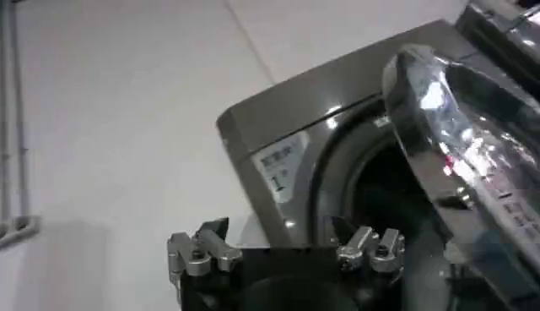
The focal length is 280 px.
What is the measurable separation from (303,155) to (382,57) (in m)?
0.35

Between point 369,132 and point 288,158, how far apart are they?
0.577 feet

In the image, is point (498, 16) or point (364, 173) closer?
point (364, 173)

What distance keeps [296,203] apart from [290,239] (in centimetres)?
7.1

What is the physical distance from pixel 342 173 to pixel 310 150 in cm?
8.3

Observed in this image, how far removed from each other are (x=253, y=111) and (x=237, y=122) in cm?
4.7

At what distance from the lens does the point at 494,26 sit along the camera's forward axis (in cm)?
73.7

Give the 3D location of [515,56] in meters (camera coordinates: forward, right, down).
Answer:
(0.719, 0.634, -0.267)

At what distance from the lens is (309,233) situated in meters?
0.53

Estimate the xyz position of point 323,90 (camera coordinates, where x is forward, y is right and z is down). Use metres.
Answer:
(0.667, 0.126, -0.165)

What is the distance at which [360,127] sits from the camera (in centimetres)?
58.5

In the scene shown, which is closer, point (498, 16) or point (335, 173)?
point (335, 173)

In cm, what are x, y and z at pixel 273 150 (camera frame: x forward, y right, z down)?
(60.6, 0.6, -1.8)

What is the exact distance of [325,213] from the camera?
538 mm

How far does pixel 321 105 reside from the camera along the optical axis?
0.65 meters

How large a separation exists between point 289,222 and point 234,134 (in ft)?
0.78

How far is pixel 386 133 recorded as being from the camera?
57.3 cm

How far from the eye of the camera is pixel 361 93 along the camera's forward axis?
657 millimetres

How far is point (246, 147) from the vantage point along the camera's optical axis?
61.8 cm

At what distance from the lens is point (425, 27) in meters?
0.75
